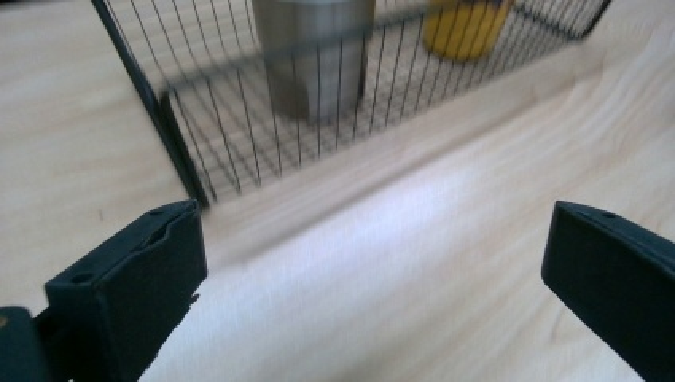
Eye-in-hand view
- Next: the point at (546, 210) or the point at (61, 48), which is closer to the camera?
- the point at (546, 210)
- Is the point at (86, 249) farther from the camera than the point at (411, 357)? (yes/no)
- yes
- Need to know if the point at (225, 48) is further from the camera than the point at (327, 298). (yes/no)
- yes
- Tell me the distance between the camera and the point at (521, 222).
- 0.20 meters
